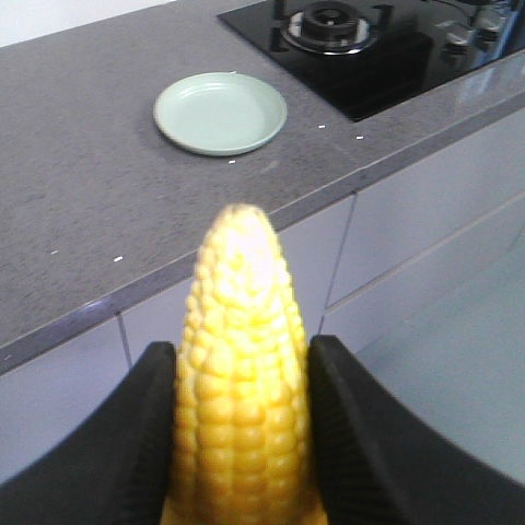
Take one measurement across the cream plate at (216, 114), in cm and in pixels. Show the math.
Actual span ~ 19.7 cm
Edges: (154, 114), (286, 114)
Apparent span = 286 - 154 = 132 px
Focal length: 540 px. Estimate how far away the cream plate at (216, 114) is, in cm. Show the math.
Distance = focal length * actual span / apparent span = 540 * 19.7 / 132 = 80.6 cm
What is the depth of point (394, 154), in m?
0.81
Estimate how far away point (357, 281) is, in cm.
107.3
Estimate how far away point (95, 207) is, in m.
0.70
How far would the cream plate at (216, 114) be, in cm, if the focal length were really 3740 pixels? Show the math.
Distance = focal length * actual span / apparent span = 3740 * 19.7 / 132 = 558.2 cm
